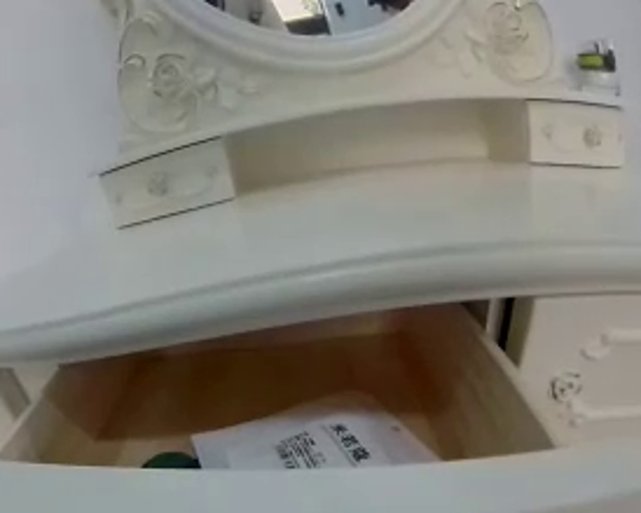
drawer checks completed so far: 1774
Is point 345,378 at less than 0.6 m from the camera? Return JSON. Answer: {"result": true}
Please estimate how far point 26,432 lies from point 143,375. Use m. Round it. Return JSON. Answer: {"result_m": 0.17}
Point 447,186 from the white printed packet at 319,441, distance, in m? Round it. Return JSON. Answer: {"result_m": 0.27}
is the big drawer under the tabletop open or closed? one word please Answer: open
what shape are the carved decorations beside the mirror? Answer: like roses or flowers
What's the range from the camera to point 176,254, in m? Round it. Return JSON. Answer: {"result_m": 0.26}
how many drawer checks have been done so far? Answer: 1774 drawer checks
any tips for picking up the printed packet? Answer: pinch it gently by an edge and lift it straight up so it clears the front of the drawer.
